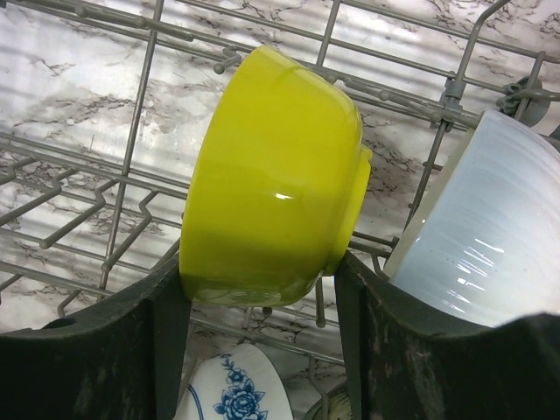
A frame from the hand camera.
### Tell me the sideways distance I'd have to cover to line up with the yellow-green bowl at (281, 175). [cm]
0.5 to the right

### From the wrist camera, does the white bowl at (236, 385) show up left or right of the gripper?
left

